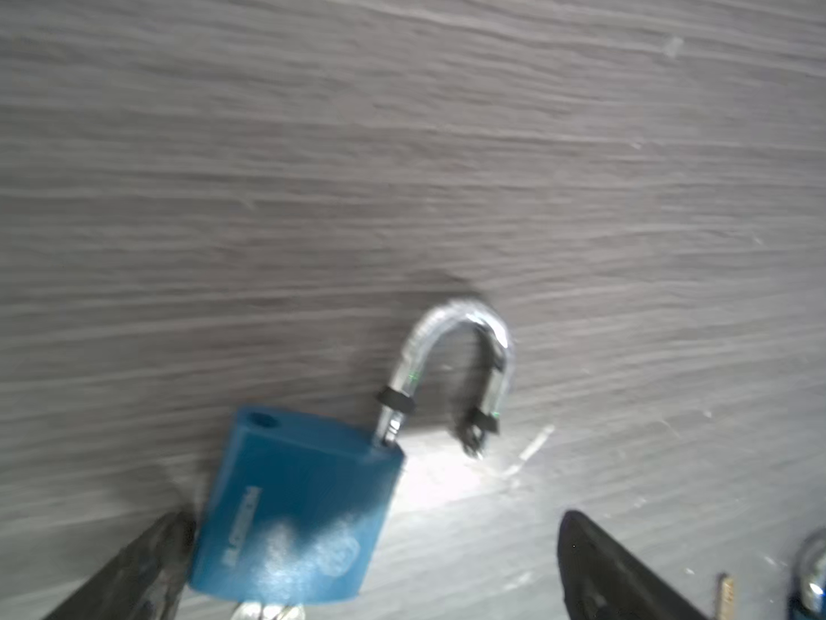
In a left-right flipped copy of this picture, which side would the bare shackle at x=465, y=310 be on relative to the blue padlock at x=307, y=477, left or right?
left
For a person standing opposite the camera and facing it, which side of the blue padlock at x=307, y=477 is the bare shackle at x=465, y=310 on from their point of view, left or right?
left
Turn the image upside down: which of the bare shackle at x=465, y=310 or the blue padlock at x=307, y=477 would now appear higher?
the blue padlock
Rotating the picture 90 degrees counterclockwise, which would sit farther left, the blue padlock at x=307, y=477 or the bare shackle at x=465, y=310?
the bare shackle
